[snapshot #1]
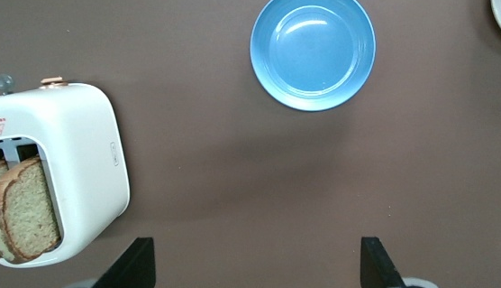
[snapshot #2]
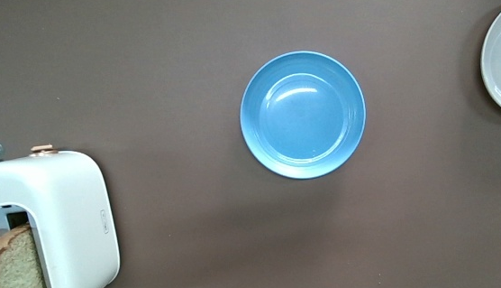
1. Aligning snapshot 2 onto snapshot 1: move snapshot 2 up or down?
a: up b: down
a
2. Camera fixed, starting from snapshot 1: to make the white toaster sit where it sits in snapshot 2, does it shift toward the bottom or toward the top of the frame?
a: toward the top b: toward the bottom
b
